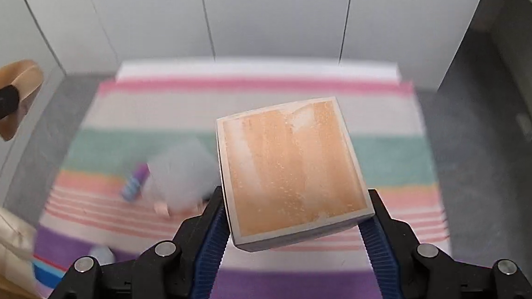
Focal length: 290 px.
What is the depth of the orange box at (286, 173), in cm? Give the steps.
Actual span ≈ 4.9 cm
Opposite edges: (223, 188), (356, 158)
Apparent span = √((356 − 223)² + (188 − 158)²) = 136 px
Distance = focal length × actual span / apparent span = 290 × 4.9 / 136 = 10.4 cm
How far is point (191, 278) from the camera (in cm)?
6.7
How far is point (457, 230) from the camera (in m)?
0.741
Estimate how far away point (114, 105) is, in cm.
43.9
